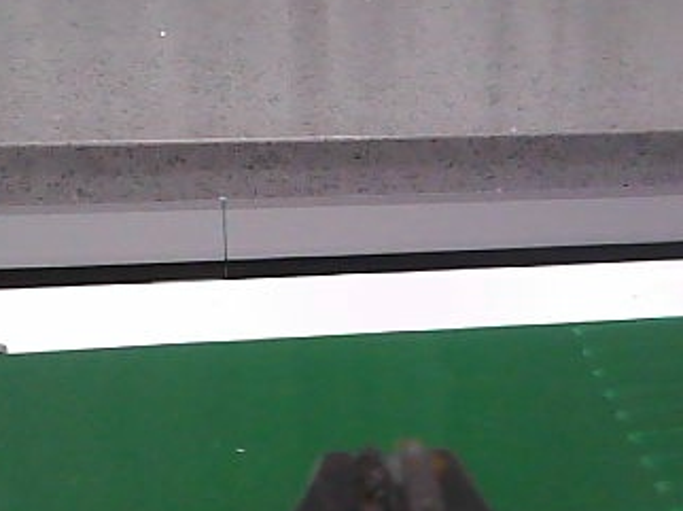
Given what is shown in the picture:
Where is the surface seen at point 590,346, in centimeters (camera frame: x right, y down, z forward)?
(11.6, 4.2, 47.9)

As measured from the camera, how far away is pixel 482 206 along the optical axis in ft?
2.142

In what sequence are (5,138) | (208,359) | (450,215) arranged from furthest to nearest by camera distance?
(450,215) → (5,138) → (208,359)

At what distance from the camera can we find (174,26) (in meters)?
0.777

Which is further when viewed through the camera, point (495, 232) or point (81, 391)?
point (495, 232)

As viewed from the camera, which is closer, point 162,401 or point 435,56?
point 162,401

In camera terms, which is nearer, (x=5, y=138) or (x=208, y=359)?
(x=208, y=359)

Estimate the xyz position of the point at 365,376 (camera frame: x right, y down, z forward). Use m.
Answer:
(0.011, 0.054, 0.458)

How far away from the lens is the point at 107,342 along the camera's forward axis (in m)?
0.596

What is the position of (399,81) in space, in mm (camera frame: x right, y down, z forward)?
(39, -116, 695)

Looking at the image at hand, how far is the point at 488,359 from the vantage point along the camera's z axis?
1.541 ft

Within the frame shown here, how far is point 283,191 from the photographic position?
630 mm

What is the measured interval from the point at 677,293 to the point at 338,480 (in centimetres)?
58.0

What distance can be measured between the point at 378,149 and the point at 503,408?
227 mm

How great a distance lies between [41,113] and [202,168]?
0.341ft

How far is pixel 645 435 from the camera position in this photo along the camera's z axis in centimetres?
42.2

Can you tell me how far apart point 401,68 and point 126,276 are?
0.764 ft

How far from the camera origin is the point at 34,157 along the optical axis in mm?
599

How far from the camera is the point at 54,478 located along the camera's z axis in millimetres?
400

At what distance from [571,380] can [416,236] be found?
0.224 metres

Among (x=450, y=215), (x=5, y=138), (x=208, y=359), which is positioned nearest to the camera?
(x=208, y=359)

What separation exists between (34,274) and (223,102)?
15.7 centimetres

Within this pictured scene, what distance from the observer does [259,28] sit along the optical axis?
77.7 cm
